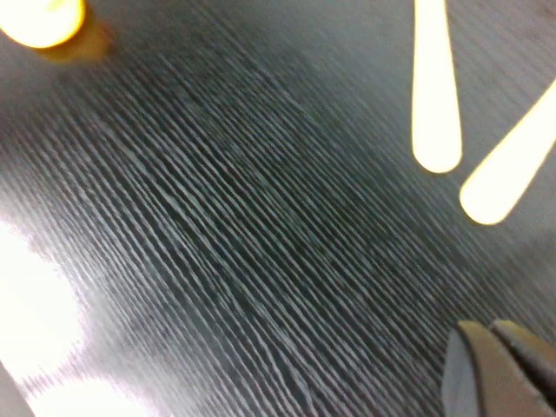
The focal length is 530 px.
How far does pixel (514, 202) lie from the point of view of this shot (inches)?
11.0 in
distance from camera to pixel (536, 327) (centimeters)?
26.8 cm
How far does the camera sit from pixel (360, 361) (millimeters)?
277 mm
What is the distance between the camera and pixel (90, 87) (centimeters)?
32.3 cm
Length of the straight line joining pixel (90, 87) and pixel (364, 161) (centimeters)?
17.1 cm
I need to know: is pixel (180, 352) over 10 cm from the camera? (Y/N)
Y
